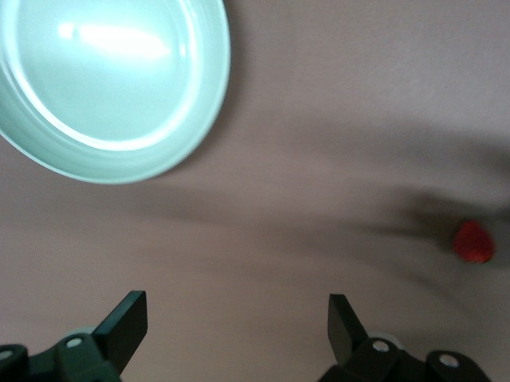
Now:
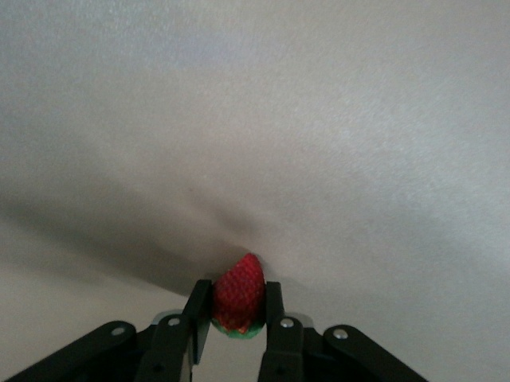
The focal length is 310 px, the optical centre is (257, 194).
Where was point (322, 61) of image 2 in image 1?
[480, 99]
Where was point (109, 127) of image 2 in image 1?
[375, 171]
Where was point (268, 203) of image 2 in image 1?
[464, 181]
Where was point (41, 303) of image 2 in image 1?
[351, 272]
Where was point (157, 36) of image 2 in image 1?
[393, 121]
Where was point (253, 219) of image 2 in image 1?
[458, 192]
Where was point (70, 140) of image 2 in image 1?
[357, 184]
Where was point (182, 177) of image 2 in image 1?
[415, 183]
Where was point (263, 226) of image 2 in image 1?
[464, 195]
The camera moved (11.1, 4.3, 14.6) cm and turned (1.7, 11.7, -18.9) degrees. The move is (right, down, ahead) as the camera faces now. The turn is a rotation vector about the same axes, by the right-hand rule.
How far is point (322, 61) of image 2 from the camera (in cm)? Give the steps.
In image 1: (480, 99)
Lens distortion: small
Without the rotation = (480, 99) rotated by (-1.7, -11.7, 18.9) degrees = (409, 177)
Shift in y = 177 − 61 = 116 px
Pixels from centre = 177 − 194 = -17 px
Depth = (focal length × move down − pixels from centre × move ahead) / shift = (310 × 4.3 − (-17) × 14.6) / 116 = (1333 − (-248.2)) / 116 = 1581.2 / 116 = 13.6 cm
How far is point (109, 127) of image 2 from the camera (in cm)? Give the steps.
In image 1: (375, 171)
Lens distortion: small
Without the rotation = (375, 171) rotated by (-1.7, -11.7, 18.9) degrees = (307, 208)
Shift in x = 307 − 109 = 198 px
Pixels from centre = 307 − 257 = 50 px
Depth = (focal length × move right − pixels from centre × move ahead) / shift = (310 × 11.1 − 50 × 14.6) / 198 = (3441 − 730) / 198 = 2711 / 198 = 13.7 cm
